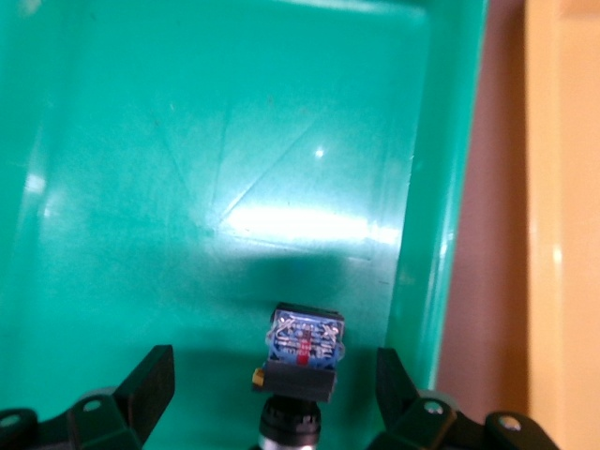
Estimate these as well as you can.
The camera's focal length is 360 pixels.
checking depth order, pixel column 89, row 163 or pixel column 286, row 396 nearer the camera?
Pixel column 286, row 396

I want to know how far pixel column 192, row 352 is from the camera.
About 0.197 meters

Camera-to-pixel column 330, row 51 range?
About 0.207 meters

